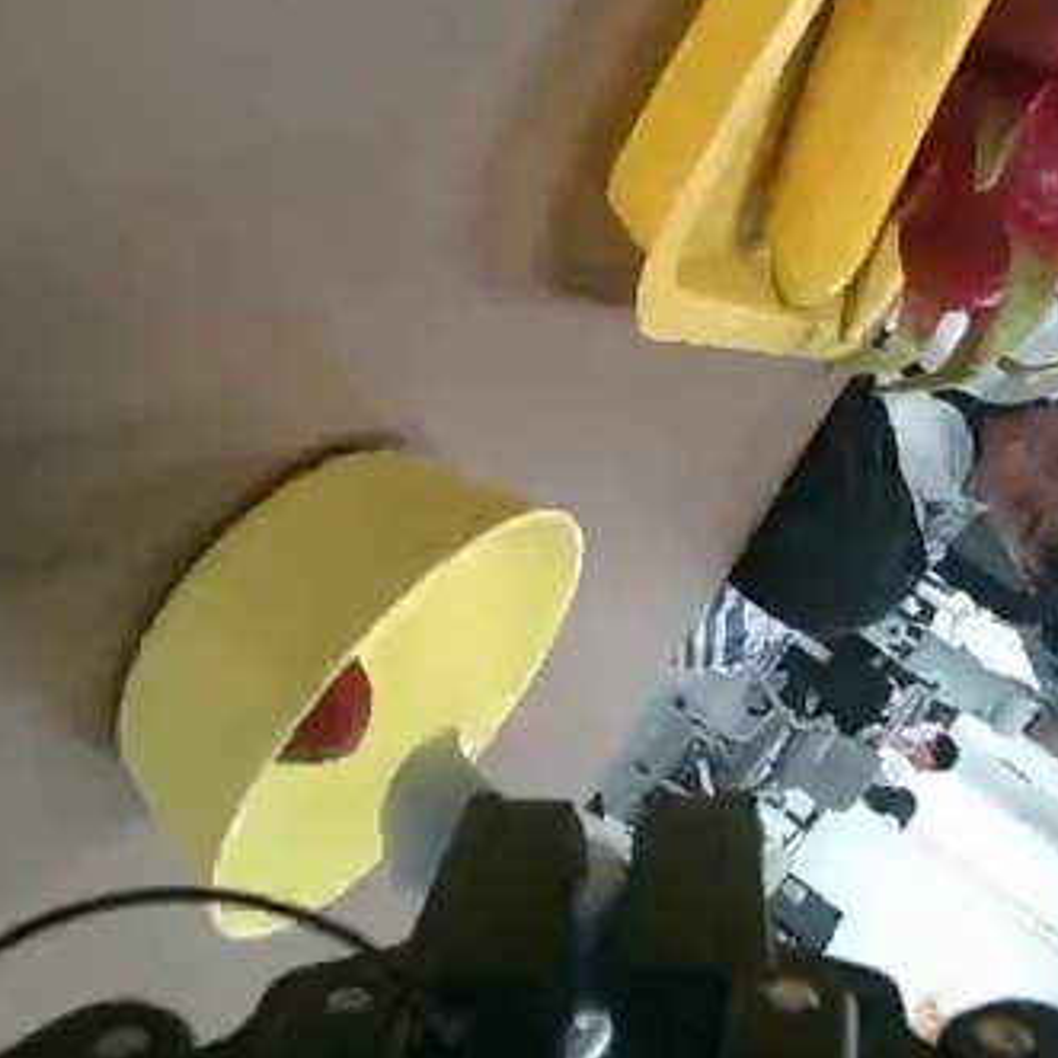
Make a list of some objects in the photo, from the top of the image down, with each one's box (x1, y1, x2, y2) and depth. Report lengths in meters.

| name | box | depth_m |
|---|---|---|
| yellow bowl | [118, 451, 582, 908] | 0.327 |
| red fruit | [281, 662, 371, 764] | 0.281 |

